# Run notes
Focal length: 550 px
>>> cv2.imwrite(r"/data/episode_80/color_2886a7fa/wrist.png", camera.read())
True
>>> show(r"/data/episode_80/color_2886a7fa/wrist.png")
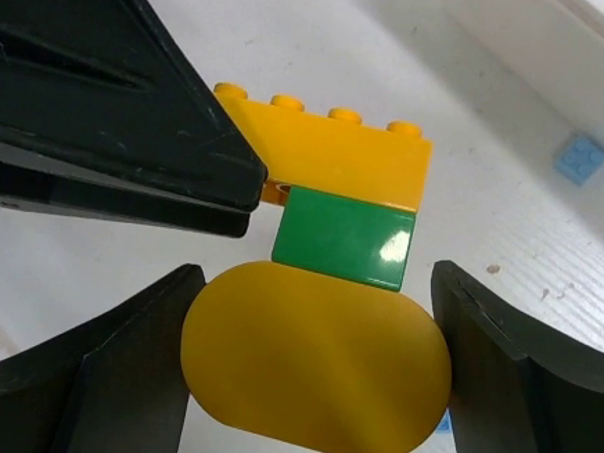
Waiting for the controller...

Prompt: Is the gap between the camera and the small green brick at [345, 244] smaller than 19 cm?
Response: Yep.

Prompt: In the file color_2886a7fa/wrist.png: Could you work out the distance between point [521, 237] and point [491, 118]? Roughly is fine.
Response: 6 cm.

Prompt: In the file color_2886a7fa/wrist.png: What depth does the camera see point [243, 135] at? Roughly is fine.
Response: 14 cm.

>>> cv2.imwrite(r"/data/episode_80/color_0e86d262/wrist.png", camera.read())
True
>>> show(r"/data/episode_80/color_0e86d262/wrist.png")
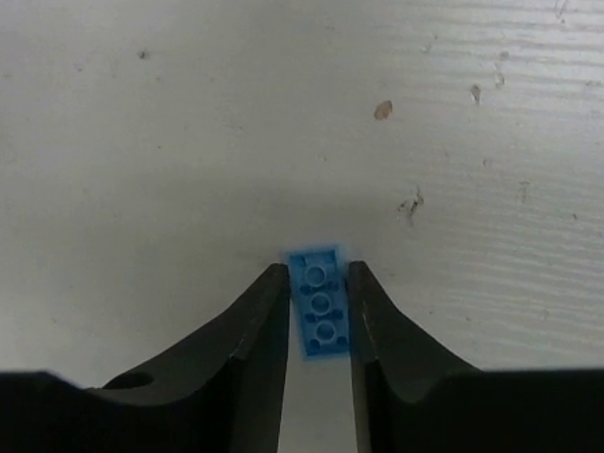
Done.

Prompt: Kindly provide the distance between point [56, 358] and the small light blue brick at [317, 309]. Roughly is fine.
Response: 9 cm.

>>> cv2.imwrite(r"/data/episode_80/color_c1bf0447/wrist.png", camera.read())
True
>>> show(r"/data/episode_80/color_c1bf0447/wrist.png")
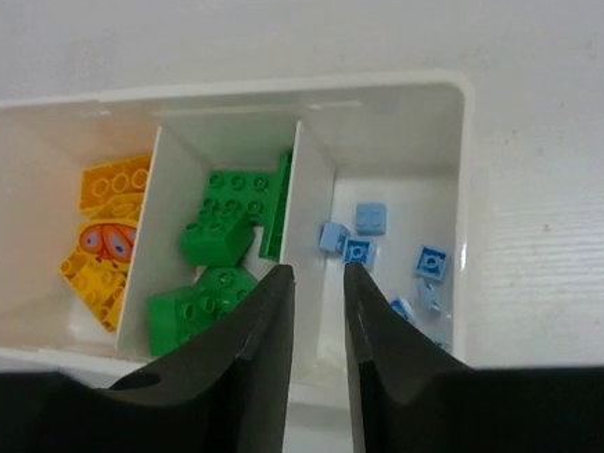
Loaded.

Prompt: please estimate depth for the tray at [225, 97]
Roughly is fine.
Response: 28 cm.

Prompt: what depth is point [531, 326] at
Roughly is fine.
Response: 28 cm.

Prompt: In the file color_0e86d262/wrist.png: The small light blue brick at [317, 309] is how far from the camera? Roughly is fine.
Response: 15 cm.

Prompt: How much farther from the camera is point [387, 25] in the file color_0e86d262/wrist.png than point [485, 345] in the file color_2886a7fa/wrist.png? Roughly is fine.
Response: 5 cm.

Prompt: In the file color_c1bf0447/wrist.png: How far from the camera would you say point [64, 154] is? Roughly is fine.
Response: 37 cm.

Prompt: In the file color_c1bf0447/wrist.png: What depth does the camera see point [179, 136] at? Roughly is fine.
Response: 33 cm.

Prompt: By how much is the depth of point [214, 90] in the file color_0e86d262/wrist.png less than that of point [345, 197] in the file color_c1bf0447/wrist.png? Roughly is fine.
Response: 18 cm.

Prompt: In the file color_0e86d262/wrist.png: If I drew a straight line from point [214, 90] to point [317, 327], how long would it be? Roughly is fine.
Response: 7 cm.

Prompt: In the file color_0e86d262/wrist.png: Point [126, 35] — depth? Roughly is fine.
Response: 16 cm.

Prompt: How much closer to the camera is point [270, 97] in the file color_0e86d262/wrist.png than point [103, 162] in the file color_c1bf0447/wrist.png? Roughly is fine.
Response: 23 cm.

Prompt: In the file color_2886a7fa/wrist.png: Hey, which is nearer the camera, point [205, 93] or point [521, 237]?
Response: Point [205, 93].

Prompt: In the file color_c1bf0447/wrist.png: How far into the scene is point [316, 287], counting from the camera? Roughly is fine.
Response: 31 cm.

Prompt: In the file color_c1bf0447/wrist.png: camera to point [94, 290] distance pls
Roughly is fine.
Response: 36 cm.

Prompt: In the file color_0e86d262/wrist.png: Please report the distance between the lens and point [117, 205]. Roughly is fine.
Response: 17 cm.

